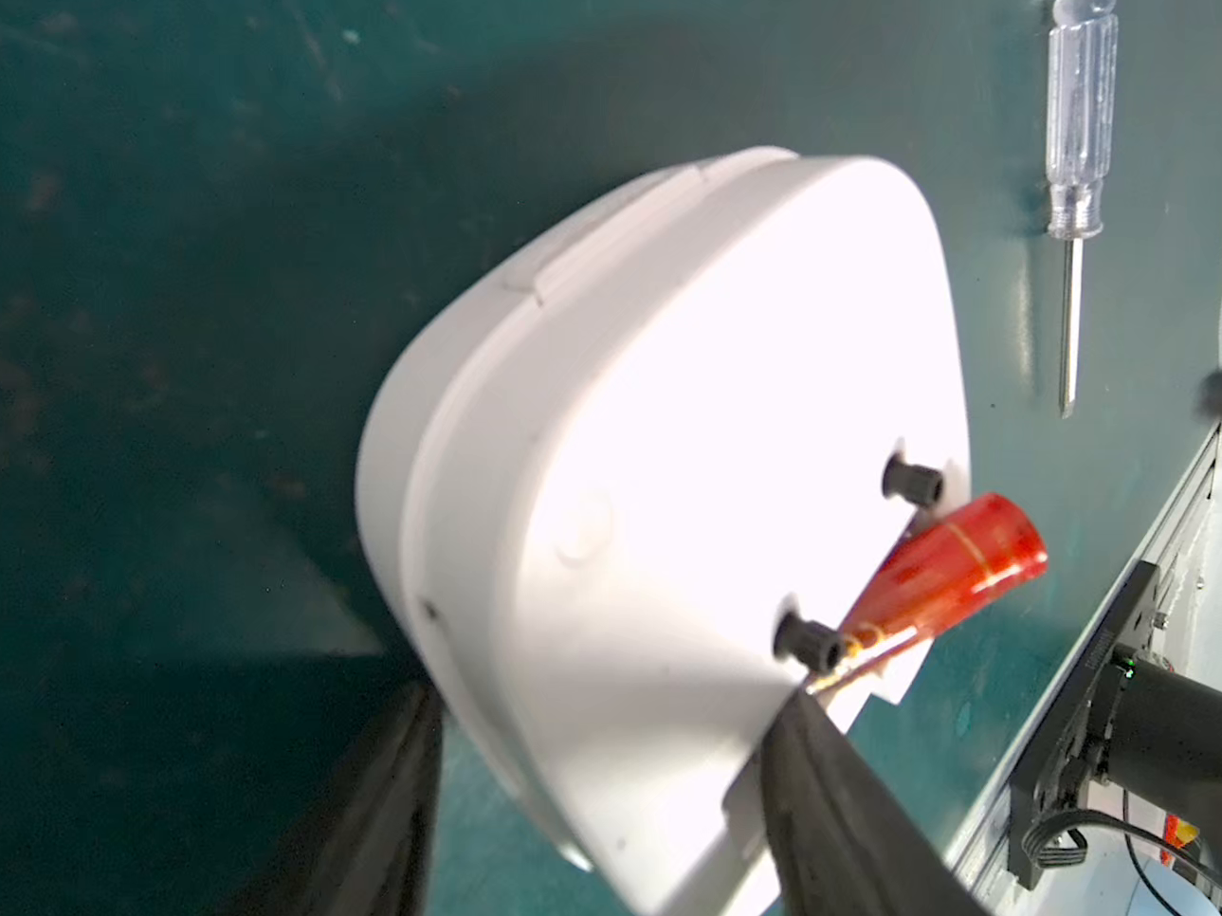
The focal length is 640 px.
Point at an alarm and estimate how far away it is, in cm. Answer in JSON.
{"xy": [644, 403], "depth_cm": 6.8}
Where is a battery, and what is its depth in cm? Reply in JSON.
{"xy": [940, 571], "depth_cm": 10.5}
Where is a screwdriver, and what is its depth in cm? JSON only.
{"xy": [1082, 107], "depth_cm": 19.9}
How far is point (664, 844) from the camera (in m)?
0.08
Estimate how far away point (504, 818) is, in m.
0.11
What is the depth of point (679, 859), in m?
0.08
